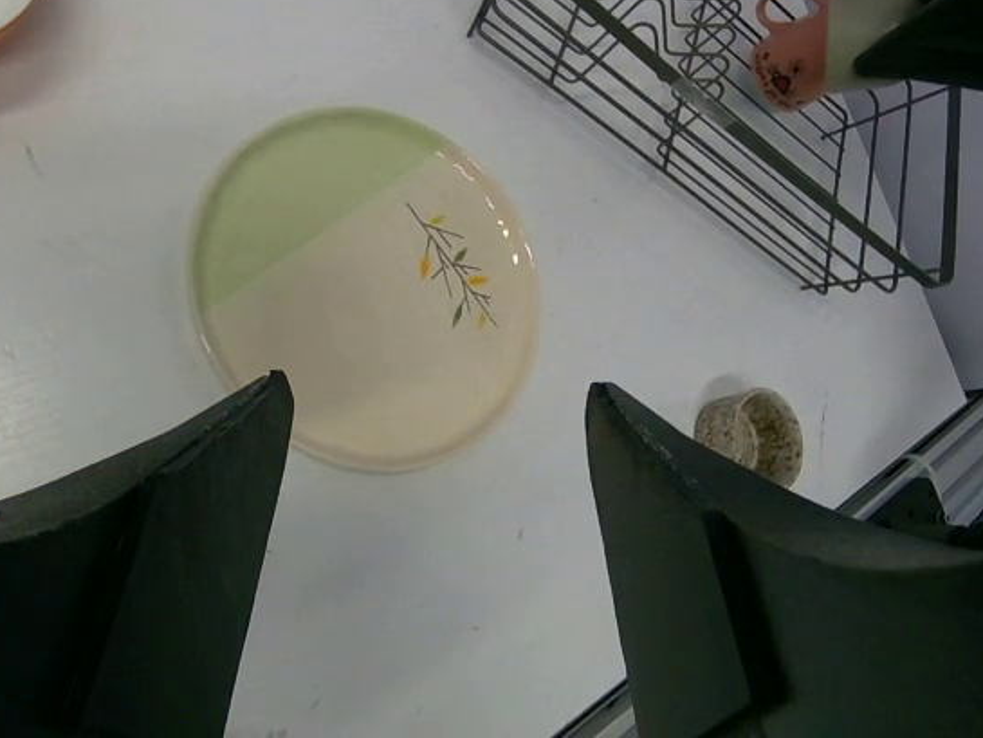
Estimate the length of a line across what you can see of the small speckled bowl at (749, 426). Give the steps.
Physical span ≈ 7.5 cm
Edge pixels: (709, 403), (802, 451)
Span in the image = √((802 - 709)² + (451 - 403)²) = 105 px
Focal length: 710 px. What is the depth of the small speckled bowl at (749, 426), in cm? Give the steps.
Depth = focal length × physical span / span in the image = 710 × 7.5 / 105 = 50.7 cm
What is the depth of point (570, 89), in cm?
52.4
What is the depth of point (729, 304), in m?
0.556
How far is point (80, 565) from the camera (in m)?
0.071
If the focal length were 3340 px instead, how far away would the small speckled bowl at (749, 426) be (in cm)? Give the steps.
Depth = focal length × physical span / span in the image = 3340 × 7.5 / 105 = 238.6 cm
